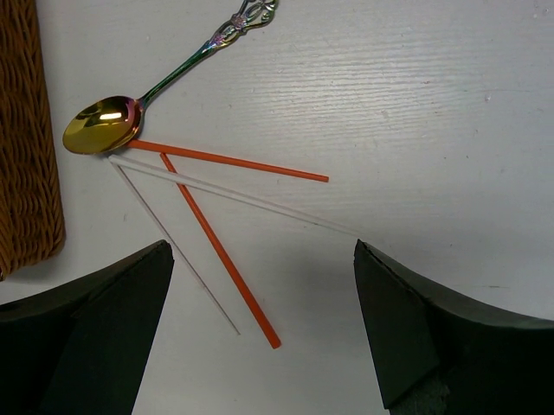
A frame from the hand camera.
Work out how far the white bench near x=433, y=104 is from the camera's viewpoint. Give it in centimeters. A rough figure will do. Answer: ~23 cm.
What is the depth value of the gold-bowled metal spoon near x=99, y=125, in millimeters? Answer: ~269 mm.
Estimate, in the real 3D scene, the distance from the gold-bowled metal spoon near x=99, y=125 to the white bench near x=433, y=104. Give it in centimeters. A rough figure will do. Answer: ~25 cm.
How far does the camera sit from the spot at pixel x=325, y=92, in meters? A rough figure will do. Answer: ~0.25 m.
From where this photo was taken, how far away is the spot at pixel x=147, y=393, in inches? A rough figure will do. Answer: ~13 in.
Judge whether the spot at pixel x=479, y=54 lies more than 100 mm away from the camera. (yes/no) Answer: Yes.
